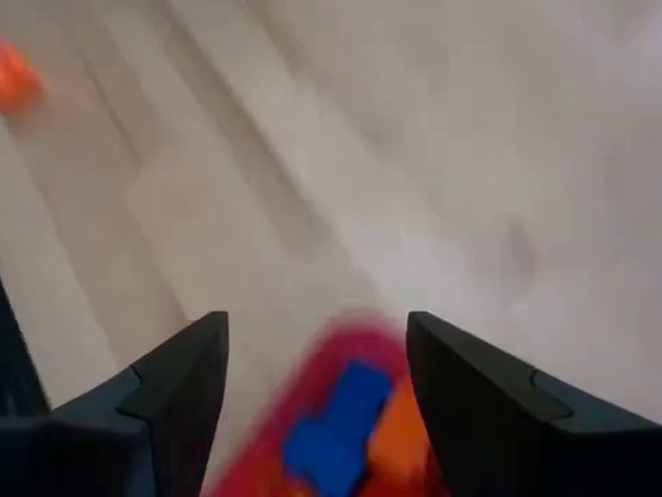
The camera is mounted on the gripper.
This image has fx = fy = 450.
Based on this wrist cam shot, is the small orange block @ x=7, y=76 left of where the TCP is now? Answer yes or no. Yes
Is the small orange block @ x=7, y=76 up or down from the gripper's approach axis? Up
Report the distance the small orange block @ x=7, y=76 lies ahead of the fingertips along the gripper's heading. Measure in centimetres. Approximately 21.6 centimetres
